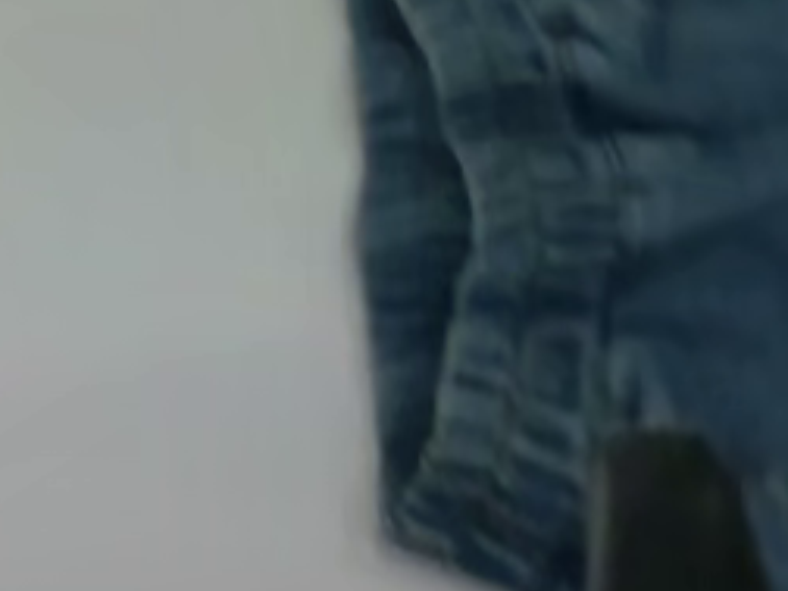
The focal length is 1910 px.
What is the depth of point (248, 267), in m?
0.507
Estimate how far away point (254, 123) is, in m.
0.536
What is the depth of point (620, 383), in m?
0.477
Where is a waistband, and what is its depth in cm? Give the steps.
Pixel: (479, 279)
Edges: (364, 266), (614, 251)
Apparent size = √((614 − 364)² + (266 − 251)²) = 250 px
Physical size ≈ 6.5 cm
Distance from the camera = focal length × physical size / apparent size = 1910 × 6.5 / 250 = 49.7 cm
